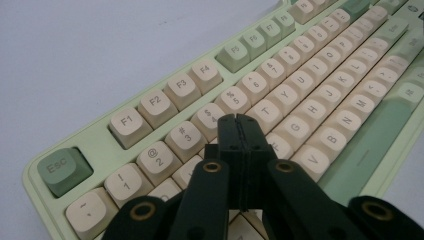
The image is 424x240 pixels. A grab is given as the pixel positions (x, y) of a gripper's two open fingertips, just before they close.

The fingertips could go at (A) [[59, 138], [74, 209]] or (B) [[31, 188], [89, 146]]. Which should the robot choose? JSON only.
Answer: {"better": "B", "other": "blocked"}

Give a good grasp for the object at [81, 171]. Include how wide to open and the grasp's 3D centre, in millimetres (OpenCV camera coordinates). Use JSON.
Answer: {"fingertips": [[23, 198], [102, 147]], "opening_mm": 40, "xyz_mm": [-73, 25, 108]}

